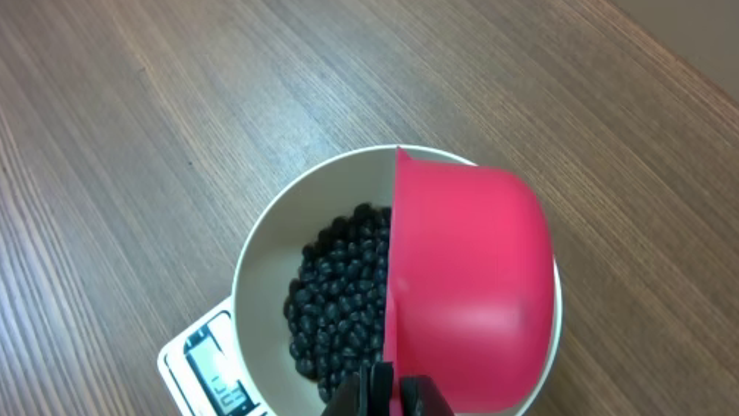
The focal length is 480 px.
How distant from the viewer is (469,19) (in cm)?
43.1

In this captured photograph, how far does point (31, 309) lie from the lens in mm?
370

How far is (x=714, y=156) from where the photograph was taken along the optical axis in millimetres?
357

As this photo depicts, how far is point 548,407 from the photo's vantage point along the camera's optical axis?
30.5 cm

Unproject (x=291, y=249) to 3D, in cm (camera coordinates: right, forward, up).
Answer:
(-4.7, 29.2, -2.5)

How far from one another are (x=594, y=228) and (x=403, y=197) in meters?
0.256

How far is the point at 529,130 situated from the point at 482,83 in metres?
0.058

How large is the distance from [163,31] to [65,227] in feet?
0.658

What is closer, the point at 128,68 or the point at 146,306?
the point at 146,306

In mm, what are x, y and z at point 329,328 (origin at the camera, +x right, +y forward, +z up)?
(-23, 279, -71)

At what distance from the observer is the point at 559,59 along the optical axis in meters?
0.405

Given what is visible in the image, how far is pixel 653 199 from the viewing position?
350 mm

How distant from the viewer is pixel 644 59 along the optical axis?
397mm

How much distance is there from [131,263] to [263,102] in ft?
0.556

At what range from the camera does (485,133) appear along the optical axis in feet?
1.267

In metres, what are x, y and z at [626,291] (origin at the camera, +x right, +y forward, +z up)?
(0.183, 0.327, -0.060)

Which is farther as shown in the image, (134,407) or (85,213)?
(85,213)

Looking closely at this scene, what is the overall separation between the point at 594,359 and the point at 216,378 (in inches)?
10.02

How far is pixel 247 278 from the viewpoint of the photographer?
0.851 ft

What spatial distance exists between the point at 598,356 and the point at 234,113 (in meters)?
0.343

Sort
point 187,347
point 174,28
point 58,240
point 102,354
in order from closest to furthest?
1. point 187,347
2. point 102,354
3. point 58,240
4. point 174,28

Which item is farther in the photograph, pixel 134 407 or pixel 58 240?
pixel 58 240

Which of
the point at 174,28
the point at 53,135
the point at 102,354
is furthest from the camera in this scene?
the point at 174,28
